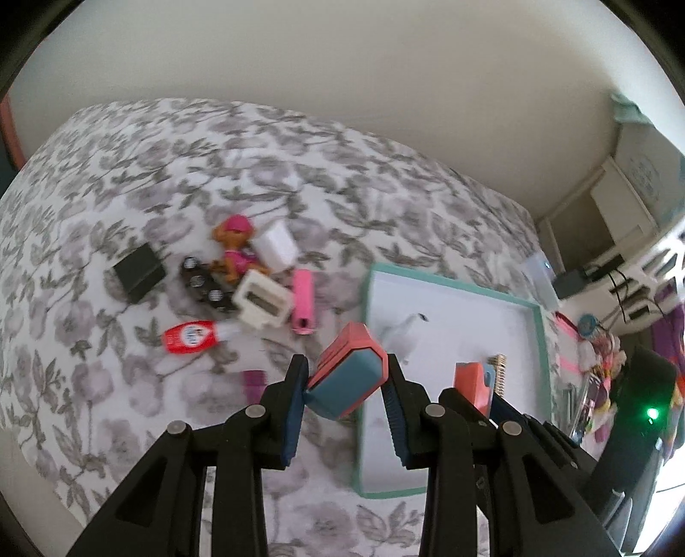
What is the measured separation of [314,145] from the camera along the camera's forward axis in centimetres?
37.1

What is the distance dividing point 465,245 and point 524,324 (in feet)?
0.522

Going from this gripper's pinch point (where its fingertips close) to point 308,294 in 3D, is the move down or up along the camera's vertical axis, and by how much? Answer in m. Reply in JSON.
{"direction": "up", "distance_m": 0.034}

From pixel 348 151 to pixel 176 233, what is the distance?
290 mm

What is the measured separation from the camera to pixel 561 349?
36.9 cm

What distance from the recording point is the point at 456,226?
364 millimetres

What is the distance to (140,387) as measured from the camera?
0.184 metres

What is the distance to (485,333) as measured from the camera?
1.012 ft

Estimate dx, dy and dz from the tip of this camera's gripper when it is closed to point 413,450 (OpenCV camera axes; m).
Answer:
(0.022, 0.012, -0.063)

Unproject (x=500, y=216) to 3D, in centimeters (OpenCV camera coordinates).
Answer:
(31.8, -15.6, 44.0)

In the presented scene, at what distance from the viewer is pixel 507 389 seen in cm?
28.5

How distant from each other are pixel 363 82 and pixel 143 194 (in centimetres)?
41.2

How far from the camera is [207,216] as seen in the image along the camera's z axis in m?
0.275

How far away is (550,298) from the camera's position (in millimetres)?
371

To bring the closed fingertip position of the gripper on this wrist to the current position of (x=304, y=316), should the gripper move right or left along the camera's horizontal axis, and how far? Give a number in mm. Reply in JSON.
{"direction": "left", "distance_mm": 30}

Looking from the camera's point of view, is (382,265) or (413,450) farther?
(382,265)

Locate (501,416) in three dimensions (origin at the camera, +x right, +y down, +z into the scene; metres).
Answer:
(0.119, 0.090, 0.154)

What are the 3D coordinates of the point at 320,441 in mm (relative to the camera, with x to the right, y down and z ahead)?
(-19, 134, 214)

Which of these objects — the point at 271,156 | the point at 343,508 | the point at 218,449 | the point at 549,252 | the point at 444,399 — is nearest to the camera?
the point at 218,449

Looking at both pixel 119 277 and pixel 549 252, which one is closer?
pixel 119 277

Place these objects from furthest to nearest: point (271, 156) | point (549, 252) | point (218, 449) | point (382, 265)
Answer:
point (549, 252) > point (271, 156) > point (382, 265) > point (218, 449)

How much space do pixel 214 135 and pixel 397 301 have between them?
15.00 inches

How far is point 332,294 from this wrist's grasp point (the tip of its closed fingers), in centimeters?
15.1

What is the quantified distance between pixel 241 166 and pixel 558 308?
575 millimetres

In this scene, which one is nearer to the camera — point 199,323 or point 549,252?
point 199,323

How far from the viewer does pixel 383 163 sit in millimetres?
395

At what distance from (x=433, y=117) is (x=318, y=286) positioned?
0.415 meters
